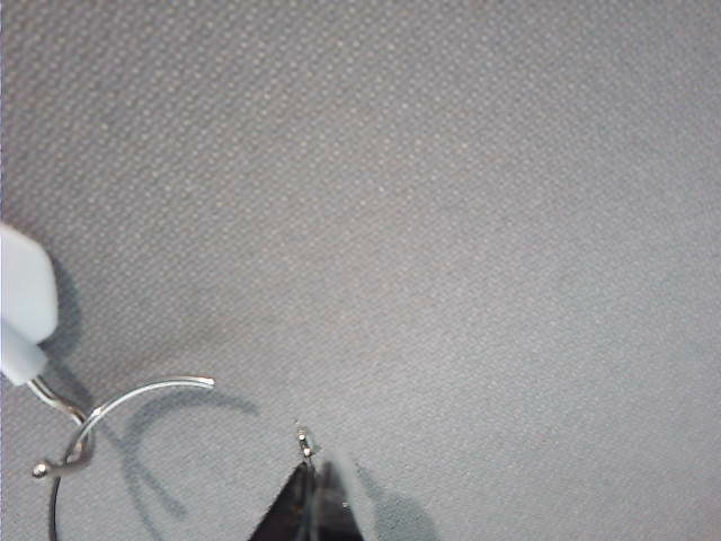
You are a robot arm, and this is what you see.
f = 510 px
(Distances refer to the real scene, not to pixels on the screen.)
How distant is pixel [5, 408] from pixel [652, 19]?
19 cm
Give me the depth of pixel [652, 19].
13 cm
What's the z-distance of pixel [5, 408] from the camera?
13 cm
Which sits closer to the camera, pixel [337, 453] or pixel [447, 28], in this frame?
Pixel [447, 28]
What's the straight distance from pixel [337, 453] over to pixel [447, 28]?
12 cm
